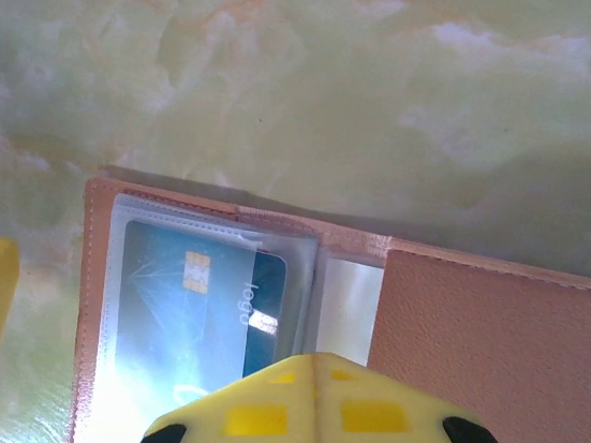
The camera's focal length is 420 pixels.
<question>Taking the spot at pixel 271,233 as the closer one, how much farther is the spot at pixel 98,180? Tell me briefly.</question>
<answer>2.6 cm more distance.</answer>
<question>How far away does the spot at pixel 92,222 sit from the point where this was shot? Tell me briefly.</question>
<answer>Approximately 14.9 cm.</answer>
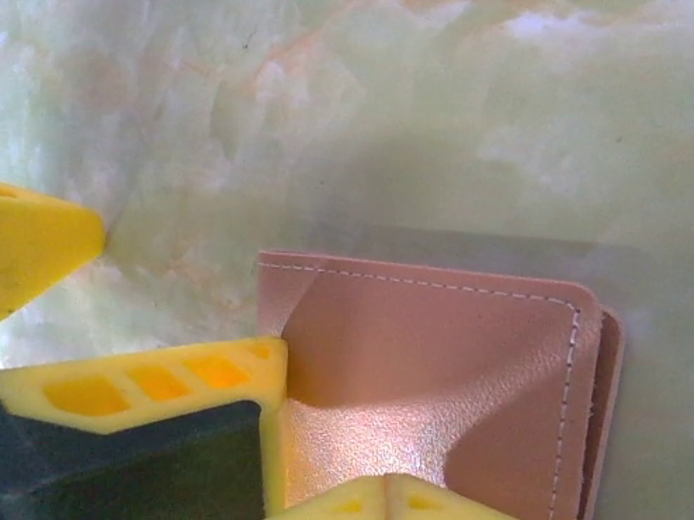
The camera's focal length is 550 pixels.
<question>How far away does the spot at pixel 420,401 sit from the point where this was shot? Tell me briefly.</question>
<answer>Approximately 10.3 cm.</answer>
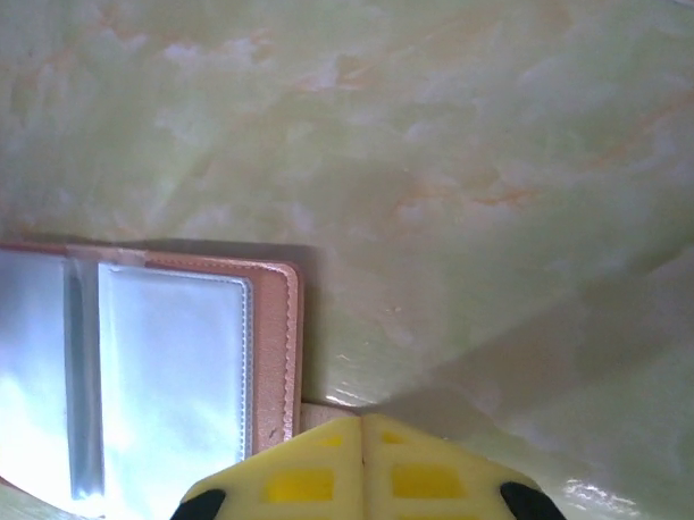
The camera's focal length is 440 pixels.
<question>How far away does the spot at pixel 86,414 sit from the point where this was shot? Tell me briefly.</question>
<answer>Approximately 16.3 cm.</answer>
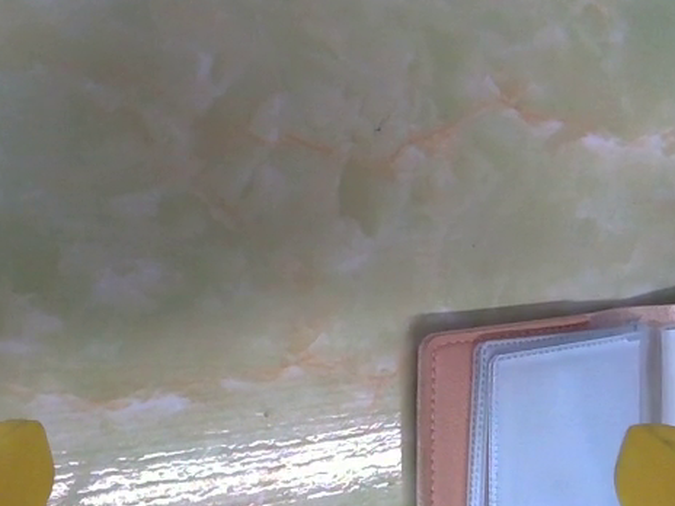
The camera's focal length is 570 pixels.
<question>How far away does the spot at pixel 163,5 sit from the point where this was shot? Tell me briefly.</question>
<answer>Approximately 13.0 cm.</answer>
